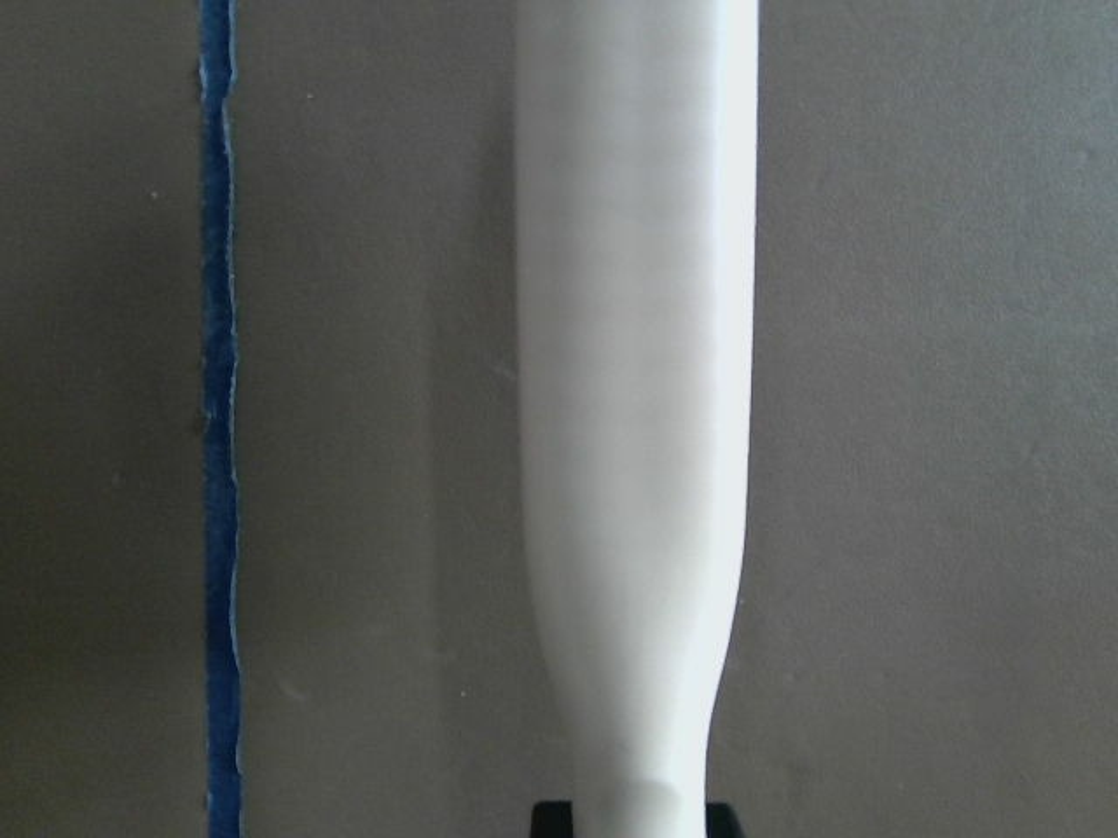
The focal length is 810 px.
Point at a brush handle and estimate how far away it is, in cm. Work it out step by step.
Position in the image: (634, 88)
Endpoints: (521, 419), (746, 419)
Apparent span = 746 − 521 = 225 px
Physical span ≈ 3.4 cm
Distance = focal length × physical span / apparent span = 810 × 3.4 / 225 = 12.2 cm
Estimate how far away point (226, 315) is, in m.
0.223
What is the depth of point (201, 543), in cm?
22.9
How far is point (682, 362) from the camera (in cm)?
11.8
